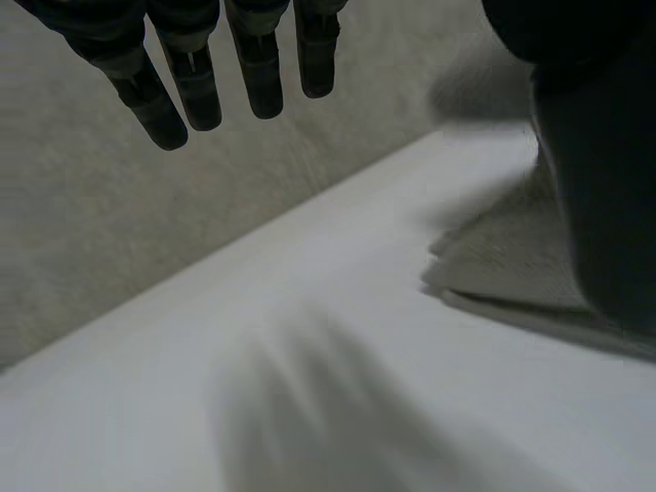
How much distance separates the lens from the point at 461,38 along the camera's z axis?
29.36 inches

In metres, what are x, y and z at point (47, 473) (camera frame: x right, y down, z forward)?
(-0.214, 0.170, 0.303)

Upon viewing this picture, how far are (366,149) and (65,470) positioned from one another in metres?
0.599

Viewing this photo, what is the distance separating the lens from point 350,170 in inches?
27.77

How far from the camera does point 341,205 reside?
1.974 ft

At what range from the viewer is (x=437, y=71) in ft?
2.413

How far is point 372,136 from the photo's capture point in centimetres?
71.2

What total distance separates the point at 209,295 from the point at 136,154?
0.795 ft

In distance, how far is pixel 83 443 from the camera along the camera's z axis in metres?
0.320

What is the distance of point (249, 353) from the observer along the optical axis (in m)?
0.354

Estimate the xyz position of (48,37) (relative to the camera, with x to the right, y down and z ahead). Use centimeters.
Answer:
(-35.0, -26.5, 49.8)

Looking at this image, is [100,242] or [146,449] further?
[100,242]

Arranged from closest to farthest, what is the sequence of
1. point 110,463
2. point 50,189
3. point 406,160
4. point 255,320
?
point 110,463, point 255,320, point 50,189, point 406,160

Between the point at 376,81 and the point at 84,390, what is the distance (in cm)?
61.6

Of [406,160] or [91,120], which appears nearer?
[91,120]

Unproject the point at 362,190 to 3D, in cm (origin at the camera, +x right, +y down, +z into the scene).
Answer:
(5.2, -9.2, 62.7)

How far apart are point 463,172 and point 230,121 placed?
0.353m

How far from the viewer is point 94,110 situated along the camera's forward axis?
53.4 centimetres

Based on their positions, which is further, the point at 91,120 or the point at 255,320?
the point at 91,120

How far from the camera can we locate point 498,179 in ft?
1.689

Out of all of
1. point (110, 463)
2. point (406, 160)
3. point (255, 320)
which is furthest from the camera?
point (406, 160)

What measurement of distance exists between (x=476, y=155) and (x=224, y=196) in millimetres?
390

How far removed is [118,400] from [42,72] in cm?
42.4
